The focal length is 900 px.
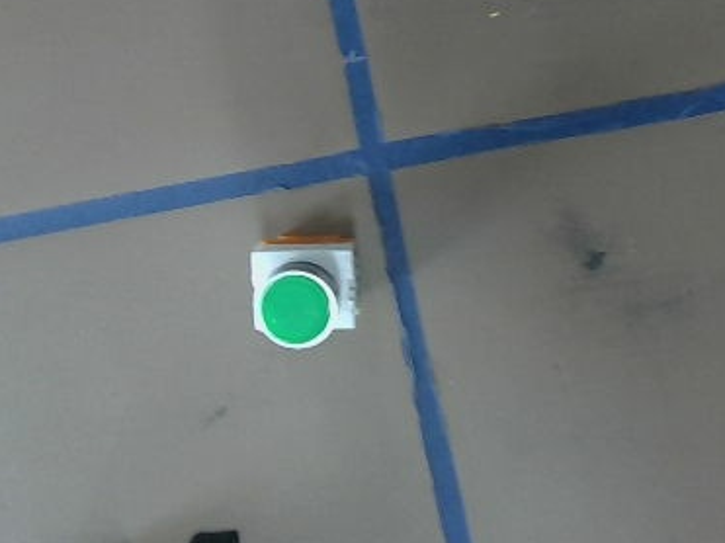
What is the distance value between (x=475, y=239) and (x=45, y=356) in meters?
0.180

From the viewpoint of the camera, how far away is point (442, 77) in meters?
0.349

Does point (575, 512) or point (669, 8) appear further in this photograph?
point (575, 512)

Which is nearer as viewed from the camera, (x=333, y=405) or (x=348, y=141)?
(x=348, y=141)

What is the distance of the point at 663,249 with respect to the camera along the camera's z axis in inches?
14.14

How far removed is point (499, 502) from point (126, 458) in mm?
157

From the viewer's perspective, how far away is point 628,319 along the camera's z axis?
14.41 inches

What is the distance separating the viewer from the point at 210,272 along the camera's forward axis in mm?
371

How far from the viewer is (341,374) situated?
377mm

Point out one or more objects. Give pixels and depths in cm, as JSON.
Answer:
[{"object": "button", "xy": [299, 309], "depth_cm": 30.9}]

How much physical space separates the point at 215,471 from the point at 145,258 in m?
0.094

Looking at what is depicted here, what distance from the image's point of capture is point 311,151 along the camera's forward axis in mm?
358

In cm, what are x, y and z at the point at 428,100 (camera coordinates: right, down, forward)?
(2.6, -6.7, 35.1)

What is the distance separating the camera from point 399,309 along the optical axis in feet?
1.215

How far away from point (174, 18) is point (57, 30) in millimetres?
45

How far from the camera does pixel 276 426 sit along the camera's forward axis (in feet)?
1.258

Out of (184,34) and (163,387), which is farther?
(163,387)

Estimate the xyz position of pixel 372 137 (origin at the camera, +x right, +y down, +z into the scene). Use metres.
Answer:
(0.004, -0.053, 0.356)
